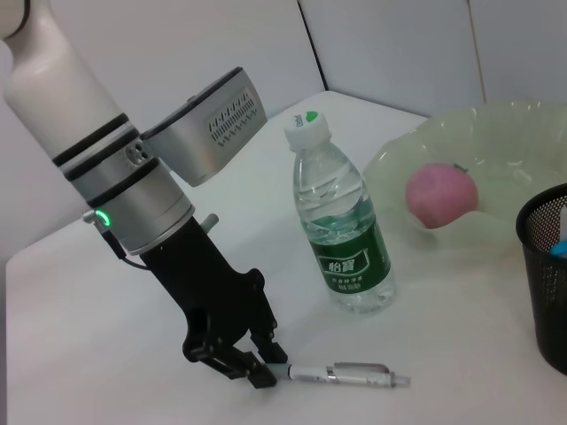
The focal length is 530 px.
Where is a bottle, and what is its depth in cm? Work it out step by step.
Pixel: (341, 226)
Endpoints: (301, 224), (371, 201)
Span in pixels = sqrt((371 - 301)^2 + (224 - 201)^2) = 74 px
True span: about 5.8 cm
Depth = focal length * true span / span in pixels = 530 * 5.8 / 74 = 41.5 cm
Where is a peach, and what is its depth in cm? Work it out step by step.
Pixel: (441, 195)
Endpoints: (409, 209), (469, 177)
Span in pixels = sqrt((469 - 409)^2 + (209 - 177)^2) = 68 px
True span: about 6.1 cm
Depth = focal length * true span / span in pixels = 530 * 6.1 / 68 = 47.5 cm
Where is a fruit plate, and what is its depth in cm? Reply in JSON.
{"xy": [496, 133], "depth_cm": 57.3}
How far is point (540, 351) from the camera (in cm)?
37.5
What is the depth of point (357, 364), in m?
0.42
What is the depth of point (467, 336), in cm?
40.8
